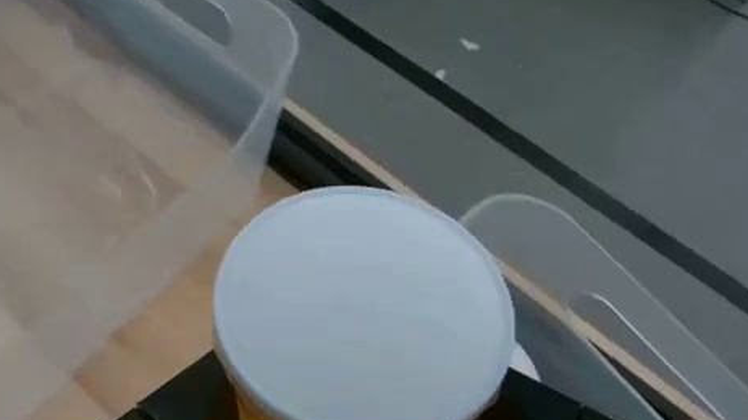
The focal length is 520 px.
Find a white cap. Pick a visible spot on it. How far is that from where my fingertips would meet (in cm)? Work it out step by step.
Where the fingertips would meet: pixel (349, 361), depth ≈ 10.9 cm
White cap: pixel (361, 306), depth ≈ 7.9 cm
Forward = object depth - fingertip depth = 7.9 - 10.9 = -3.0 cm
Right of the fingertips ≈ -0.1 cm
Down from the fingertips ≈ -1.3 cm
Straight-line distance = sqrt(forward^2 + right^2 + down^2) = sqrt((-3.0)^2 + (-0.1)^2 + (-1.3)^2) = 3.3 cm
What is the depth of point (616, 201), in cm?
140.9
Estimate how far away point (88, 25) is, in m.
0.287
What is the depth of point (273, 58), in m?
0.201
